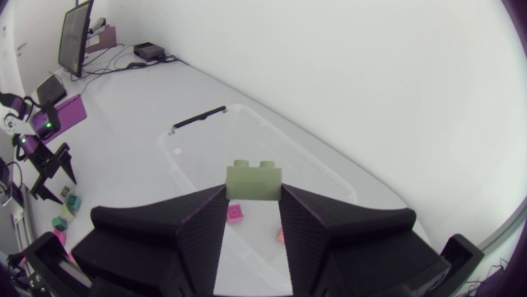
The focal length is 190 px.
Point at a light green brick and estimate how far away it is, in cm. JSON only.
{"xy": [253, 179], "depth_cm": 10.2}
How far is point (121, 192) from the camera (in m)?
0.339
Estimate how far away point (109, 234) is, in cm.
3.6
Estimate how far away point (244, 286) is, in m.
0.266
